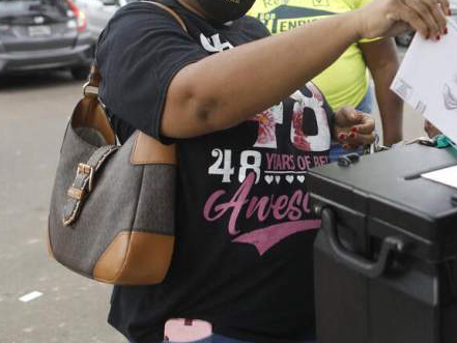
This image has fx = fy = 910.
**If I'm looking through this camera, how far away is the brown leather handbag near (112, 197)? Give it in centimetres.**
It's roughly 137.2 cm from the lens.

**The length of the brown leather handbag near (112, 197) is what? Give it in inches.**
16.9 in, roughly.

